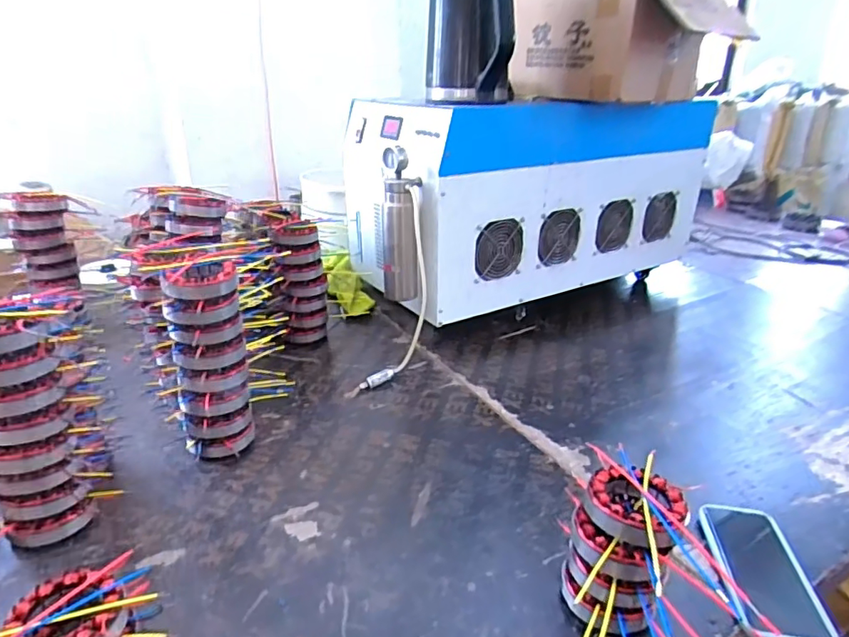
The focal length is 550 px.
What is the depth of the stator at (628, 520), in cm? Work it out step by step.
Edge pixels: (583, 508), (688, 508)
Physical size ≈ 9.6 cm
Size in the image = 688 − 583 = 105 px
Depth = focal length × physical size ÷ size in the image = 550 × 9.6 ÷ 105 = 50.3 cm
